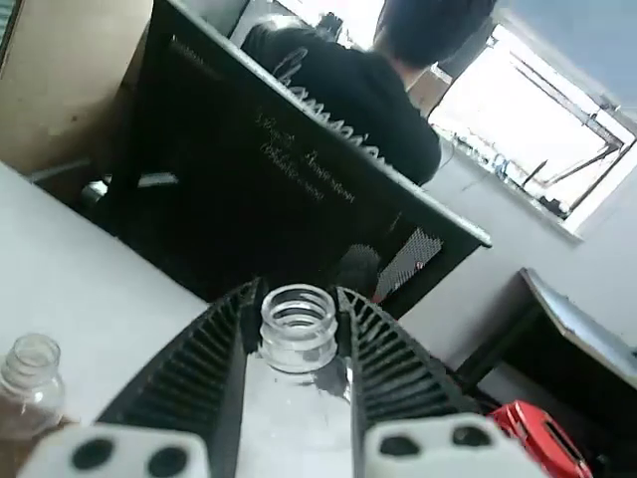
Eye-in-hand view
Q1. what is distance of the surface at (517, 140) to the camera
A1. 205 cm

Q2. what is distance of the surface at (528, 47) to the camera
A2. 187 cm

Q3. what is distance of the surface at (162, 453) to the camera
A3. 7 cm

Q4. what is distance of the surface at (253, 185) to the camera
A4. 56 cm

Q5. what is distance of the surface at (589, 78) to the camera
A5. 185 cm

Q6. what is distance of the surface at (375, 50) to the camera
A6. 77 cm

